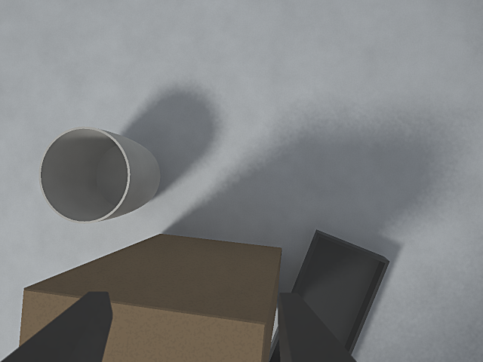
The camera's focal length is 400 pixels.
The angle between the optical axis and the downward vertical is 8 degrees.
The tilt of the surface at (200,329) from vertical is 90 degrees.
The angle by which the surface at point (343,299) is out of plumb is 90 degrees.
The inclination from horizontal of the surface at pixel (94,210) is 86 degrees.
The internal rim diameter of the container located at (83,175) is 7 centimeters.
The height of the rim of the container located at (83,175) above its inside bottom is 8 centimeters.
